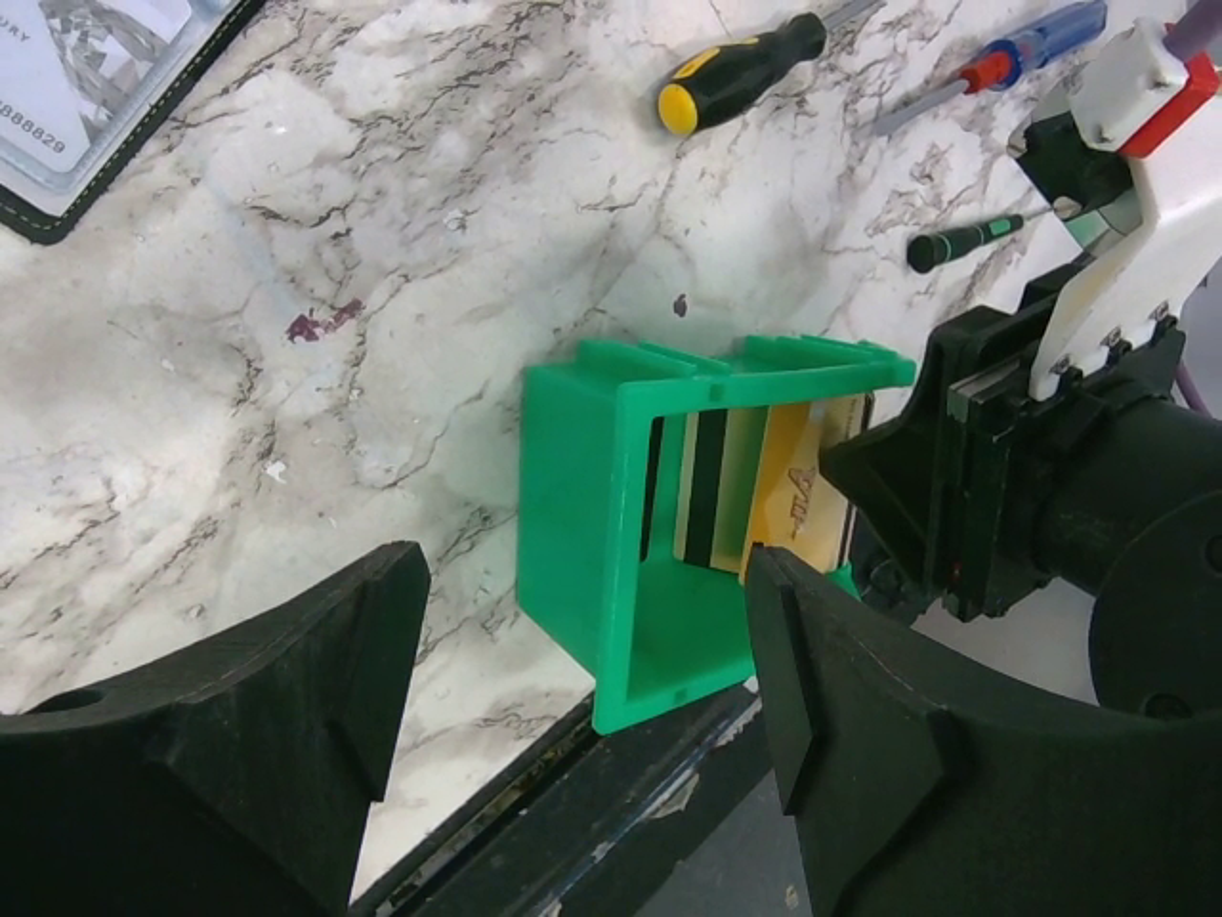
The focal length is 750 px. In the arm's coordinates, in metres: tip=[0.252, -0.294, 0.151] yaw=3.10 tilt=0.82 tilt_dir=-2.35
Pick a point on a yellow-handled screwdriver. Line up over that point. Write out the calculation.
Yellow-handled screwdriver: at (722, 81)
Where the gripper would land: (366, 427)
Offset right in the image ≈ 0.130 m
Offset up in the image ≈ 0.117 m
Image right, in the arm's axes = (cos(yaw), sin(yaw)) = (cos(3.10), sin(3.10)) = (-0.999, 0.042)
Image up, in the arm's axes = (-sin(yaw), cos(yaw)) = (-0.042, -0.999)
Move = offset right × image right + offset up × image up = 0.130 × (-0.999, 0.042) + 0.117 × (-0.042, -0.999) = (-0.135, -0.111) m
Goal = tip + move = (0.252, -0.294) + (-0.135, -0.111) = (0.117, -0.405) m
Distance to move = √((-0.135)² + (-0.111)²) = 0.175 m
Lined up already (within 0.02 m)? 0.175 ≥ 0.02, so no
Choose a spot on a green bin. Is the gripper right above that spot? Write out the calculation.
Green bin: at (655, 625)
Where the gripper would land: (366, 427)
Offset right in the image ≈ 0.094 m
Offset up in the image ≈ -0.086 m
Image right, in the arm's axes = (cos(yaw), sin(yaw)) = (cos(3.10), sin(3.10)) = (-0.999, 0.042)
Image up, in the arm's axes = (-sin(yaw), cos(yaw)) = (-0.042, -0.999)
Move = offset right × image right + offset up × image up = 0.094 × (-0.999, 0.042) + (-0.086) × (-0.042, -0.999) = (-0.090, 0.090) m
Goal = tip + move = (0.252, -0.294) + (-0.090, 0.090) = (0.162, -0.204) m
Distance to move = √((-0.090)² + 0.090²) = 0.127 m
Lined up (within 0.02 m)? 0.127 ≥ 0.02, so no
